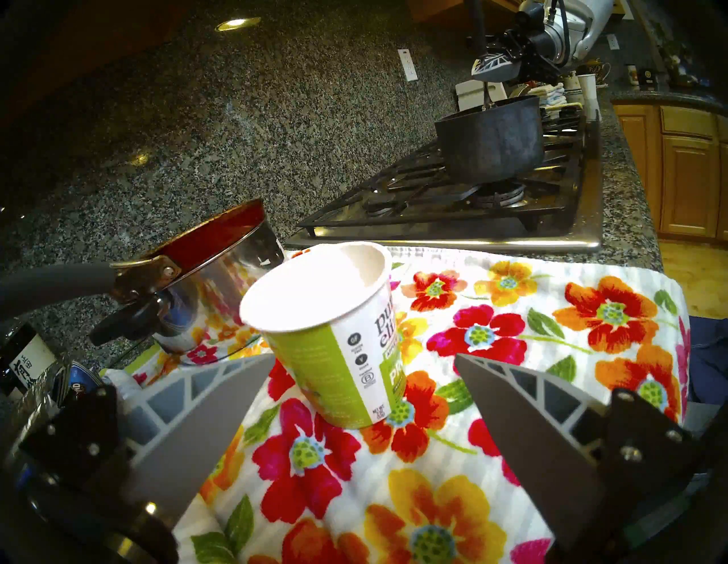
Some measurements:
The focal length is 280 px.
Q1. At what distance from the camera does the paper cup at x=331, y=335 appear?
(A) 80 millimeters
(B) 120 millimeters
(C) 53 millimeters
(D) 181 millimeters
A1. B

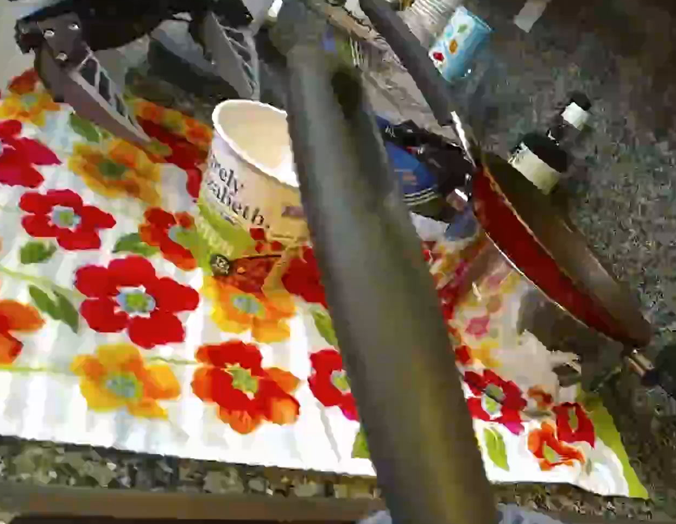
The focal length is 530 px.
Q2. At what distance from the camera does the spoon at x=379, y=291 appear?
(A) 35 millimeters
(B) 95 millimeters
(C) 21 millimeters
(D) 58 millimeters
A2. B

